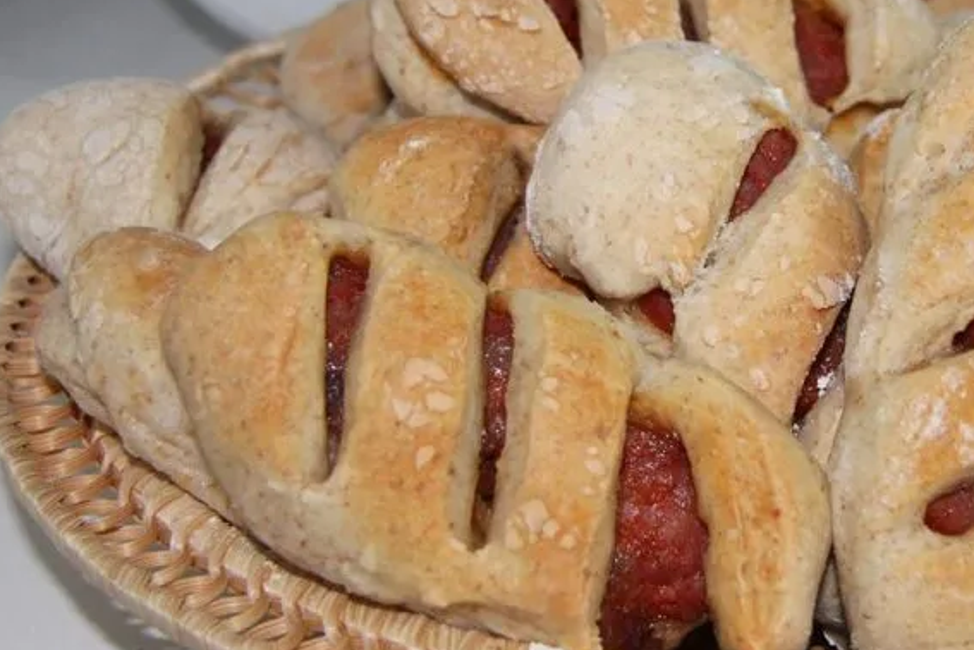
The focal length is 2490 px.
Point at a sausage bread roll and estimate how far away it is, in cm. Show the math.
Location: (490, 447)
Edges: (169, 315), (813, 585)
Size in pixels = √((813 - 169)² + (585 - 315)²) = 698 px
True size ≈ 12.2 cm
Distance from the camera = focal length · true size / size in pixels = 2490 · 12.2 / 698 = 43.5 cm
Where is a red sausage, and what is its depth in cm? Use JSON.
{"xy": [655, 549], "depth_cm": 44.6}
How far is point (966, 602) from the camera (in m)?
0.43
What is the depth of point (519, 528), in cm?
42.2
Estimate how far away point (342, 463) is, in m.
0.42
